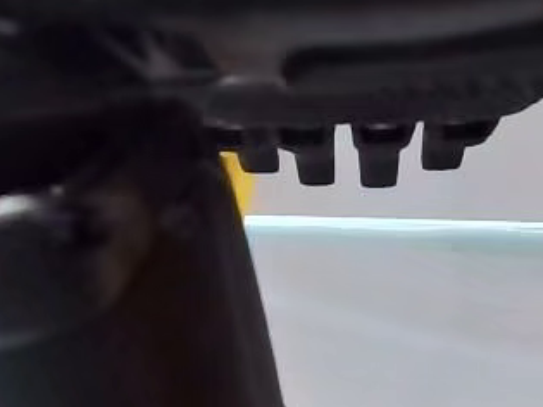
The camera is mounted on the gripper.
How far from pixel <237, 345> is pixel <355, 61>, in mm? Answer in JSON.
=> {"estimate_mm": 38}
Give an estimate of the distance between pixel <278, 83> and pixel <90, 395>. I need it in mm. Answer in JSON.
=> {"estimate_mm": 40}
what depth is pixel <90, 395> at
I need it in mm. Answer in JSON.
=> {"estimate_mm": 52}
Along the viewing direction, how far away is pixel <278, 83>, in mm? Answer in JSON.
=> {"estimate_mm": 64}
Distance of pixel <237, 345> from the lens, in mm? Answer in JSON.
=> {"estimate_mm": 65}
